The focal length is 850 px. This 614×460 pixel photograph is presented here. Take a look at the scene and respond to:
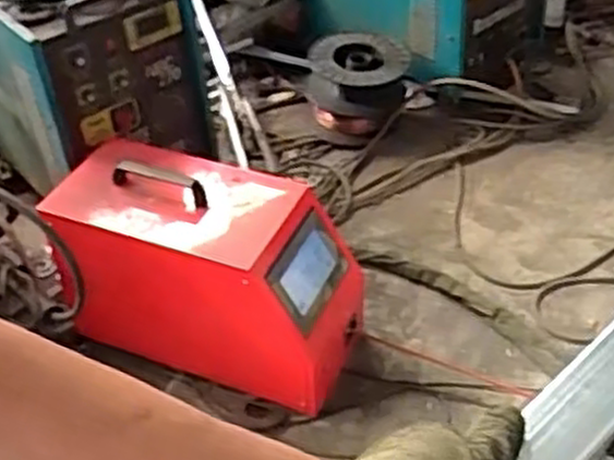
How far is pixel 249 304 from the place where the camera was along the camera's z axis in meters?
1.513

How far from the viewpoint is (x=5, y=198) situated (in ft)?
5.086

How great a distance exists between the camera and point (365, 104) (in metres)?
2.238

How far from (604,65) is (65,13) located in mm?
1662

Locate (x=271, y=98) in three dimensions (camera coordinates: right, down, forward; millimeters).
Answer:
(-105, -384, 2483)

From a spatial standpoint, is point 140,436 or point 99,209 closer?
point 140,436

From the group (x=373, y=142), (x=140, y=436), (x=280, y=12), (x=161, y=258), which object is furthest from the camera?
(x=280, y=12)

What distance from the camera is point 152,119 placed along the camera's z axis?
185.1cm

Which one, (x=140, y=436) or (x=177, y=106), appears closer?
(x=140, y=436)

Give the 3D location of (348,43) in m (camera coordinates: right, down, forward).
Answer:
(0.113, -0.515, 2.351)

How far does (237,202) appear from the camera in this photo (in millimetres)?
1589

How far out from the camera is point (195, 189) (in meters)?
1.559

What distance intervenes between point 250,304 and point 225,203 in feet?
0.672

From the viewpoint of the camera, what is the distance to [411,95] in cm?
243.9

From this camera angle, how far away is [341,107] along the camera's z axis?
88.81 inches

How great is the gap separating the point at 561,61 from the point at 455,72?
17.28 inches

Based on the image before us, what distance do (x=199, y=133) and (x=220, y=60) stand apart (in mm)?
579

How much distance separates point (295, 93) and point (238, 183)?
35.39 inches

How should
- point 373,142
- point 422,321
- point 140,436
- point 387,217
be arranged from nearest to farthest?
point 140,436
point 422,321
point 387,217
point 373,142

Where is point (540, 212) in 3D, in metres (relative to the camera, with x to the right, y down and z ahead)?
(0.567, -0.044, 2.094)

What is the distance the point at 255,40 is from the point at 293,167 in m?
0.484

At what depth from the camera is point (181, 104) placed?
1889mm

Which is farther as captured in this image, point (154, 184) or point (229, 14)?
point (229, 14)
